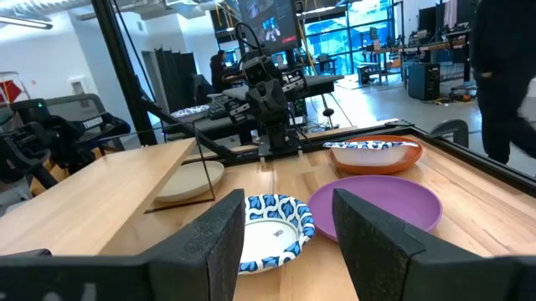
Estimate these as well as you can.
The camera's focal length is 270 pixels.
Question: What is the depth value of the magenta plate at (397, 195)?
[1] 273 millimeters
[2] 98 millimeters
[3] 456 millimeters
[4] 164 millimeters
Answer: [3]

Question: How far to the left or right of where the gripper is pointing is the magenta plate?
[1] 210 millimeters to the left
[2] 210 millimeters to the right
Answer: [2]

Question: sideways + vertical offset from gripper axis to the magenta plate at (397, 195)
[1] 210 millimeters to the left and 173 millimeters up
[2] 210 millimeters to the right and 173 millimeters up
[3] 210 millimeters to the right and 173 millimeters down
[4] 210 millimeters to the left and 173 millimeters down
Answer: [3]

